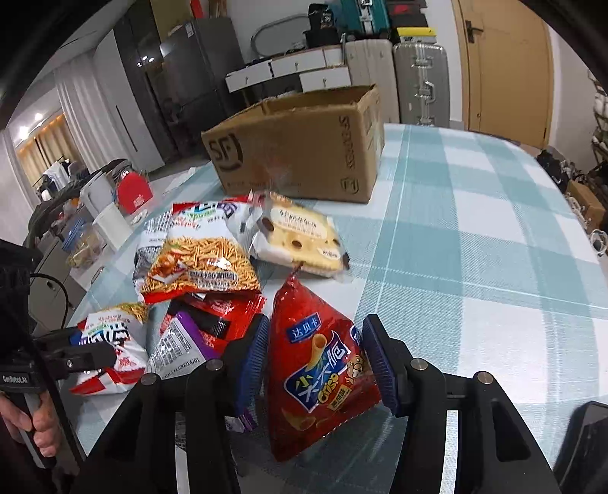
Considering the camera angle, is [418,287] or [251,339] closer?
[251,339]

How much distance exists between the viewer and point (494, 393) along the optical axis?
5.2 centimetres

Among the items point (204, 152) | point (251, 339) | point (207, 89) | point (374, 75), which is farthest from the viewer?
point (204, 152)

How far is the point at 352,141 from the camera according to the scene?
0.181m

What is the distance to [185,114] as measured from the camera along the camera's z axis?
1.805m

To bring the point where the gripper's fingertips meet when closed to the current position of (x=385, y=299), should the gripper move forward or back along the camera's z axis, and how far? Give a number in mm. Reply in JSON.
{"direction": "forward", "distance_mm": 30}

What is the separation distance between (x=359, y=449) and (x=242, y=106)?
2.399m

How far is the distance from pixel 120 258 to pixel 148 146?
3239mm

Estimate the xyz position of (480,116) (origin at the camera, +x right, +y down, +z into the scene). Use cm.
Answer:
(147.3, -130.6, 138.6)

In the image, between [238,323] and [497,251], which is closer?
[238,323]

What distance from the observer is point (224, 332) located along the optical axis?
12.6cm

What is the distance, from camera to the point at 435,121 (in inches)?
48.53

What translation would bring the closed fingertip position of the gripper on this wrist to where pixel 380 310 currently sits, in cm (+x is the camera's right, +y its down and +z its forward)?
(4.3, -0.4, 2.4)

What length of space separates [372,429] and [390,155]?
33.1 centimetres

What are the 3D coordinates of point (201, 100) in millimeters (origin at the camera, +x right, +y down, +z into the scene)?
(-1097, -1552, 1640)

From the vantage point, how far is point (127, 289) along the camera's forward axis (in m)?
0.232

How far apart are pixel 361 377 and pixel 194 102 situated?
2573 millimetres

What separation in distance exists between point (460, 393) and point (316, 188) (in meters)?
0.220

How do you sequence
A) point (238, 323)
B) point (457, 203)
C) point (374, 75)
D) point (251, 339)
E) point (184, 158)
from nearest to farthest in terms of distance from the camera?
1. point (251, 339)
2. point (238, 323)
3. point (457, 203)
4. point (374, 75)
5. point (184, 158)

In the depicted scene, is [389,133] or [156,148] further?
[156,148]

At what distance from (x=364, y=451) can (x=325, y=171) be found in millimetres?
227

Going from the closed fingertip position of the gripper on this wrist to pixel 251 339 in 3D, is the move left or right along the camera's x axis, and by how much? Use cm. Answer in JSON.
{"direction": "left", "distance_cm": 2.8}

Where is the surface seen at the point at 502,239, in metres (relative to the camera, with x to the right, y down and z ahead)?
(0.177, -0.022, 0.169)

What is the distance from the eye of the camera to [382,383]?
7.7 cm

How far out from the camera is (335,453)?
96mm

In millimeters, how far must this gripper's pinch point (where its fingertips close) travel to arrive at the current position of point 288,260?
49

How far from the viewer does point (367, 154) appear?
191 mm
